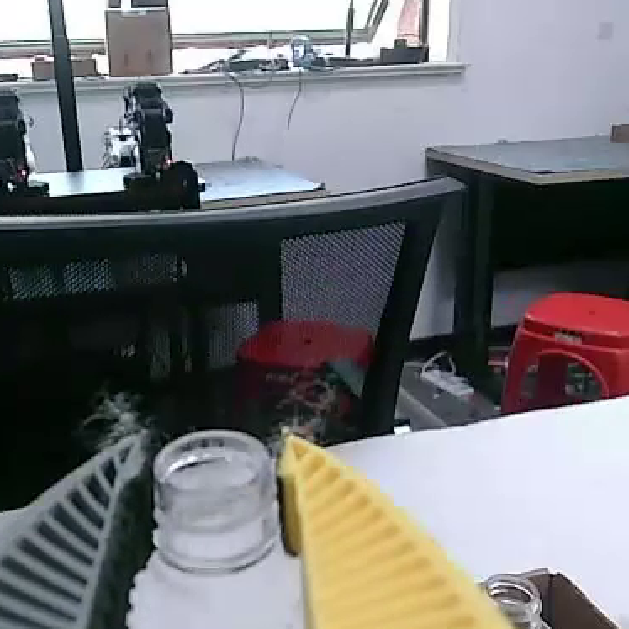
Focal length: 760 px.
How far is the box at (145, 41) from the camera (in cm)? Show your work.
Physical size ≈ 18.1 cm
Opposite edges: (106, 43), (170, 41)
Size in pixels = sqrt((170 - 106)^2 + (43 - 41)^2) = 64 px
Distance from the camera = focal length * physical size / size in pixels = 760 * 18.1 / 64 = 214.9 cm
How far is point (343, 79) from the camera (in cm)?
226.7
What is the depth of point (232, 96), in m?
2.24
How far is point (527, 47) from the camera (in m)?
2.32
